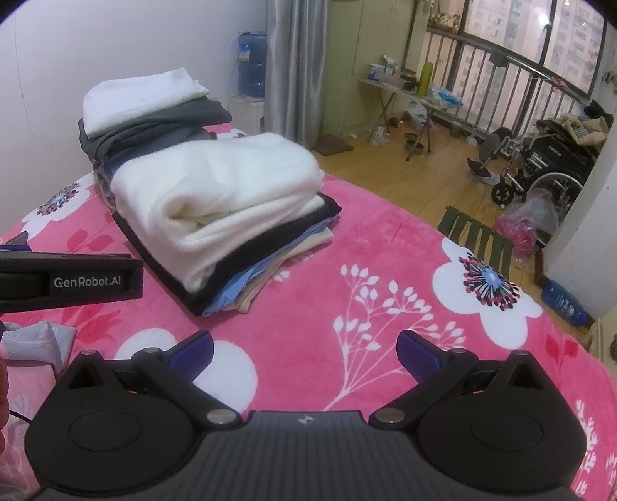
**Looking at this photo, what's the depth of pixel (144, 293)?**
~34.4 centimetres

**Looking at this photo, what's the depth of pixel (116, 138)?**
~32.7 centimetres

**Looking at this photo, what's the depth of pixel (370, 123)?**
~183.7 centimetres

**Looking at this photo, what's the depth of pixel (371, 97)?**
~168.3 centimetres

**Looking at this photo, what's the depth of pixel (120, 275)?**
~12.8 centimetres

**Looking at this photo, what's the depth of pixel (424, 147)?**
~187.9 centimetres

